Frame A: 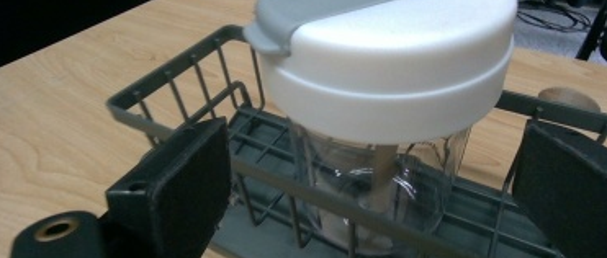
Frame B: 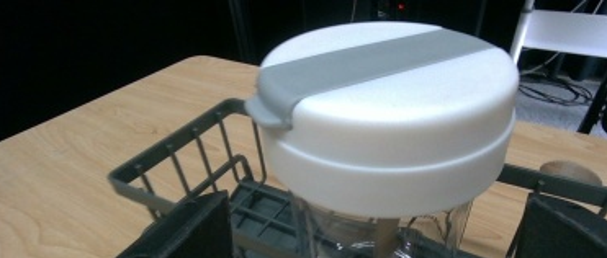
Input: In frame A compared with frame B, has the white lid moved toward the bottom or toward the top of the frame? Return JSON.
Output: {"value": "toward the top"}
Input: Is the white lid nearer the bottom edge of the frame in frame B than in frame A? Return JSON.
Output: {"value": "yes"}
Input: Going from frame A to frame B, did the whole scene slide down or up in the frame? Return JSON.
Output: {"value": "down"}
